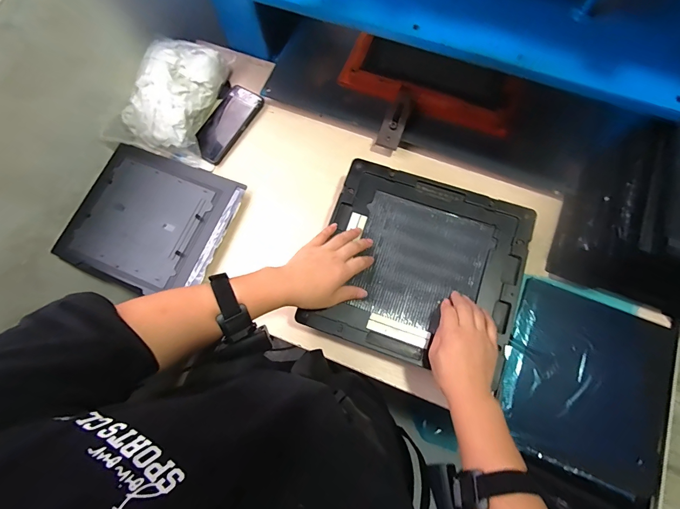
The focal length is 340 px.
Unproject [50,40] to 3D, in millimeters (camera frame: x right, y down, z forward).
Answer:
(-398, -294, 466)

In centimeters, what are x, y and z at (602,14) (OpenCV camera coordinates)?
(31.1, -28.6, 40.2)

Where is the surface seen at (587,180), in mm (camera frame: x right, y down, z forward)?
(389, -116, 530)

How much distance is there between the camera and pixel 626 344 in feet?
1.724

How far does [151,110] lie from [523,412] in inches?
29.95

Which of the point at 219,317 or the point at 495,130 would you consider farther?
the point at 495,130

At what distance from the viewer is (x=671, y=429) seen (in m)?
0.546

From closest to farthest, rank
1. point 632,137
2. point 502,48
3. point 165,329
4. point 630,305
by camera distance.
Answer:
1. point 165,329
2. point 502,48
3. point 632,137
4. point 630,305

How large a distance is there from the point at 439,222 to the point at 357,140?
0.759 ft

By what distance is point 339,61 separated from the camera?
61.6cm

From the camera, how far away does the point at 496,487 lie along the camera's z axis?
33.0cm

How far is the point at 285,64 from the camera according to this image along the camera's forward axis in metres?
0.628

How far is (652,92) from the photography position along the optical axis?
37.5 centimetres

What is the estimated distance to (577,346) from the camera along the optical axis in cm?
51.6

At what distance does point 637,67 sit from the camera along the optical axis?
38.4 cm

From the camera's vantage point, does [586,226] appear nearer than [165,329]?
No

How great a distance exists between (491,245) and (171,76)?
0.592 meters

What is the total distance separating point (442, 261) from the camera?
19.83 inches

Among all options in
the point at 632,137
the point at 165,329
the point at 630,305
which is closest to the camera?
the point at 165,329

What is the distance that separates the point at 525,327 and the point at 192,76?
0.705 metres

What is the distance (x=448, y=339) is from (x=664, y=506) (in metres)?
0.470

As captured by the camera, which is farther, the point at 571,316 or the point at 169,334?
the point at 571,316

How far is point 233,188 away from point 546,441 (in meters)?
0.622
